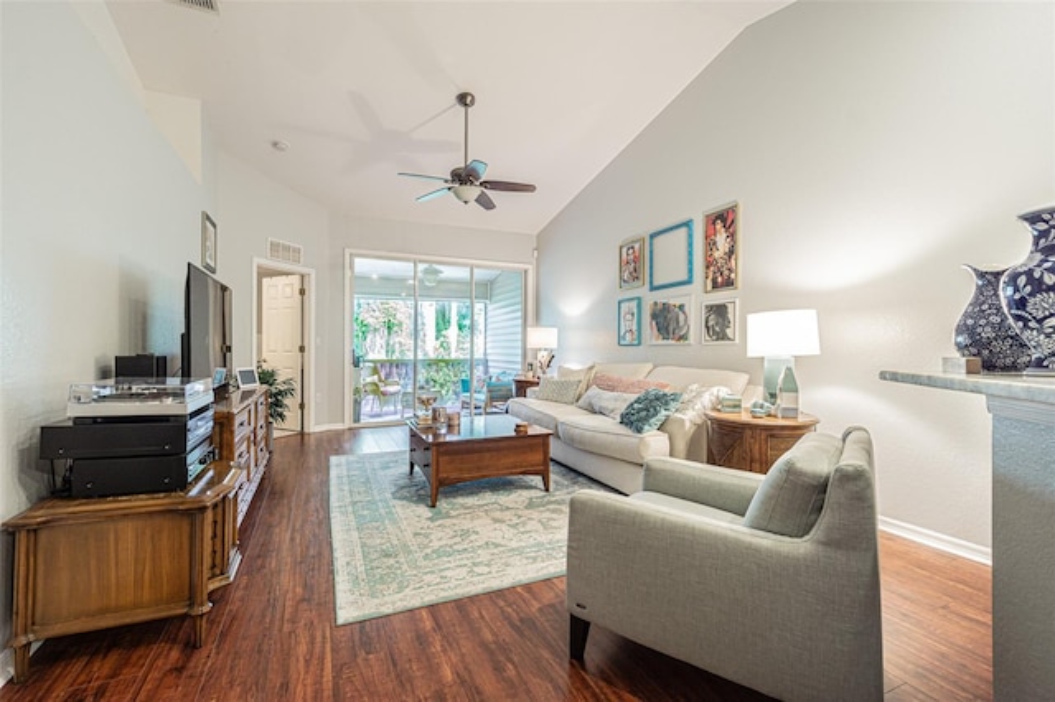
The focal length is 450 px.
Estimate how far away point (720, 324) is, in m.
3.85
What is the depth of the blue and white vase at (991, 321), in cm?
118.8
